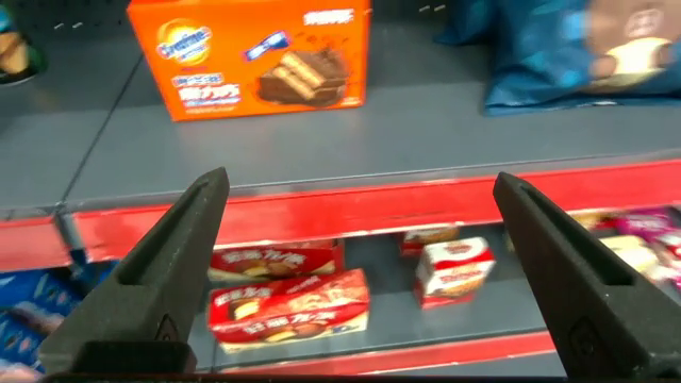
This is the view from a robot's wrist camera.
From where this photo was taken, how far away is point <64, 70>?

Point <64, 70> sits about 0.405 meters away.

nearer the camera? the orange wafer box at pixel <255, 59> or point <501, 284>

The orange wafer box at pixel <255, 59> is closer.

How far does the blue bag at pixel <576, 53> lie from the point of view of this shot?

I'd estimate 0.292 meters.

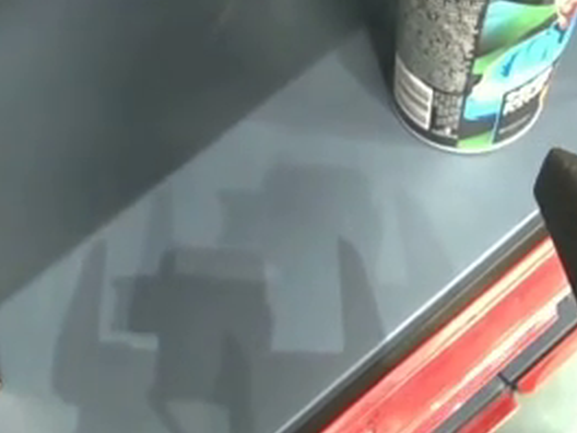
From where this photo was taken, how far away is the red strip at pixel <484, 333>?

The red strip at pixel <484, 333> sits about 0.319 meters away.

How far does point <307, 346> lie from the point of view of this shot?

I'd estimate 0.303 meters.

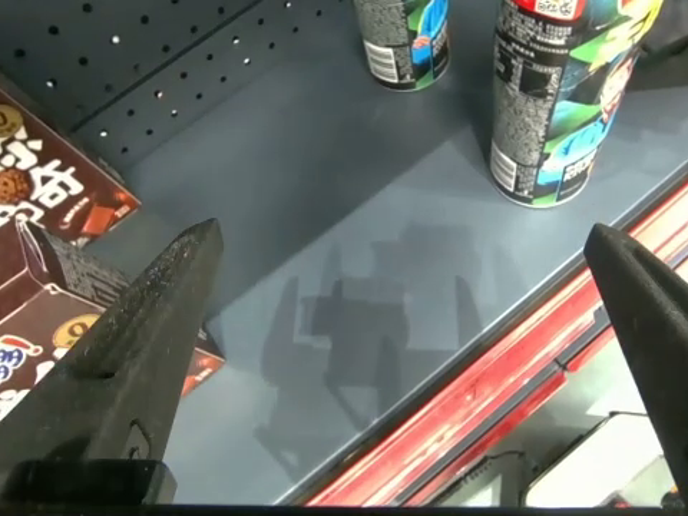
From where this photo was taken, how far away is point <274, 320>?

Point <274, 320> sits about 0.317 meters away.

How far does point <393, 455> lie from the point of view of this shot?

I'd estimate 0.281 meters.

